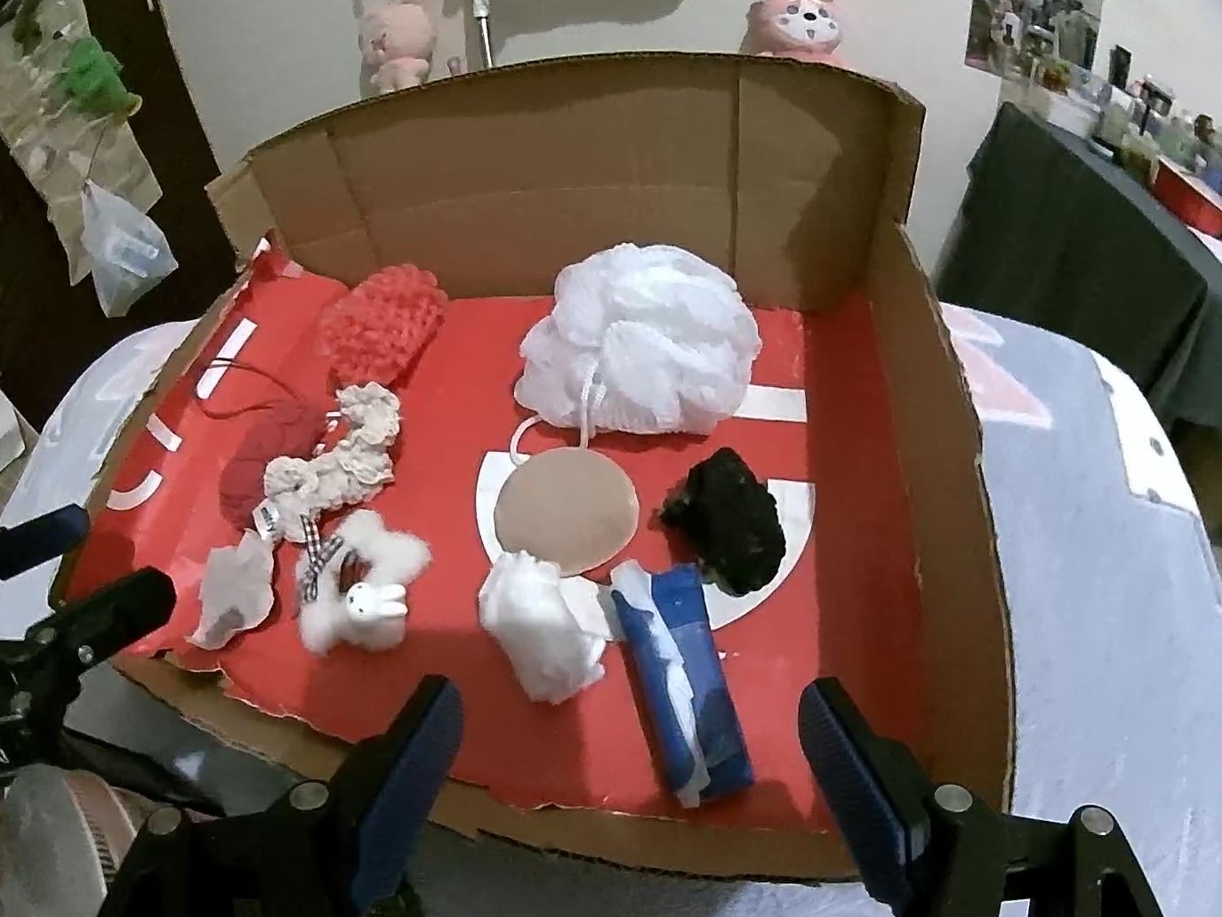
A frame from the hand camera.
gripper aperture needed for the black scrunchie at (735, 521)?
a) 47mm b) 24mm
a
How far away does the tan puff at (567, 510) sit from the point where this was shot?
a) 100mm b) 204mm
b
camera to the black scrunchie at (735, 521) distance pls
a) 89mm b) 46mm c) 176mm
c
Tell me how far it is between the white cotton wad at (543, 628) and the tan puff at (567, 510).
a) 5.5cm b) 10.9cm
a
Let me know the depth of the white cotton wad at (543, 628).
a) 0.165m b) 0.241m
a
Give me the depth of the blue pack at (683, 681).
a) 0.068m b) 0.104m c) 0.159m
c
